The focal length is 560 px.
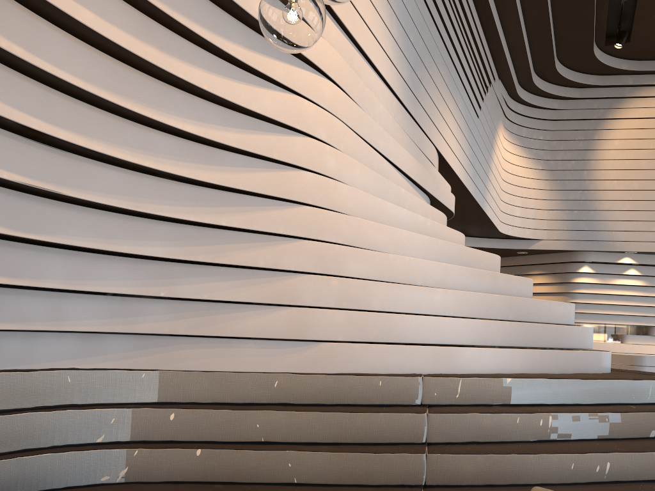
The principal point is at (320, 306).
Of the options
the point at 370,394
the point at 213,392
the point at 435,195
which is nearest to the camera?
the point at 213,392

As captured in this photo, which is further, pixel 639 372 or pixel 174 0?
pixel 639 372

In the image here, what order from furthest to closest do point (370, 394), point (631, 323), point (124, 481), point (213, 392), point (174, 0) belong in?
point (631, 323)
point (370, 394)
point (213, 392)
point (124, 481)
point (174, 0)

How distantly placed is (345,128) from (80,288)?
173 centimetres

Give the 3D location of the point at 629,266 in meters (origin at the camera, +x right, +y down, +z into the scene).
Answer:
(5.60, -0.72, 10.26)

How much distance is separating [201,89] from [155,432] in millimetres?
1602

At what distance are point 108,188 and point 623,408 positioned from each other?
3.30 metres

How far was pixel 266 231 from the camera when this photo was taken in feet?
9.36

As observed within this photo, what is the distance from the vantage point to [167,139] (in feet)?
8.13

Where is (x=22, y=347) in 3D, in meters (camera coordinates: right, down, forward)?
(-1.29, 0.18, 2.44)

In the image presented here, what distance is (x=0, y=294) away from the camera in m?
2.26

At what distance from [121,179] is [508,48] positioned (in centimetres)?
774

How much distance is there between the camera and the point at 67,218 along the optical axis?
7.56 feet

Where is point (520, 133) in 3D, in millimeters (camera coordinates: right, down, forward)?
(3546, -3060, 9996)

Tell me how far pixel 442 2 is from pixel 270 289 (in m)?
4.07

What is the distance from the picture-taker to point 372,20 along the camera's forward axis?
3620 mm

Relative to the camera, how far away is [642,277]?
1033cm

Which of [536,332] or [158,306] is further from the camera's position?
[536,332]

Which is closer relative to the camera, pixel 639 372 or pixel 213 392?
pixel 213 392

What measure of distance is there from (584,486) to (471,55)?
5.53 m

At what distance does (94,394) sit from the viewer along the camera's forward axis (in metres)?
2.64

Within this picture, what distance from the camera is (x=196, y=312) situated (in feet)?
9.23

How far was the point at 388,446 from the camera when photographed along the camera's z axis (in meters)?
2.95
